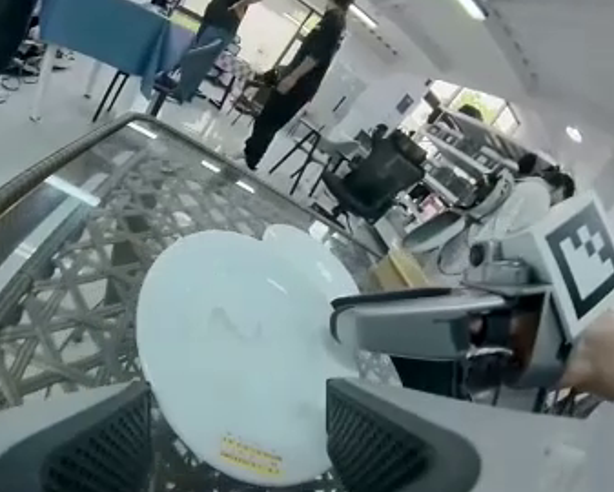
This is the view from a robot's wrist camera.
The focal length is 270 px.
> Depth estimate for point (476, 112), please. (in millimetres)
3263 millimetres
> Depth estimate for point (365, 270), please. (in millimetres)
515 millimetres
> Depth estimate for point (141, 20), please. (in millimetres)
878 millimetres
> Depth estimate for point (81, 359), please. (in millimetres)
116 millimetres
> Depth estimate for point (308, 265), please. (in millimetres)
359 millimetres
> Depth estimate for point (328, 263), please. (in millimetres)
387 millimetres
